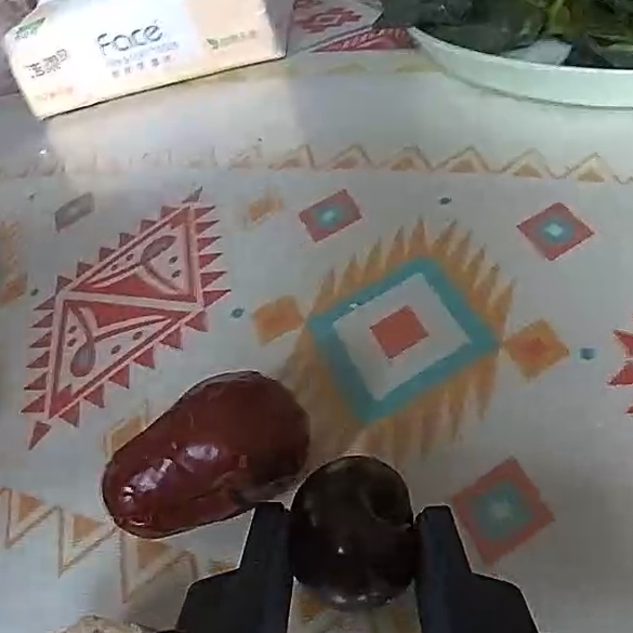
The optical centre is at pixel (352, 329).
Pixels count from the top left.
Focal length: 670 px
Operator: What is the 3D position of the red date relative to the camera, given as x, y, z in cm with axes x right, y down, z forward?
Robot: (-2.8, 2.1, 13.0)
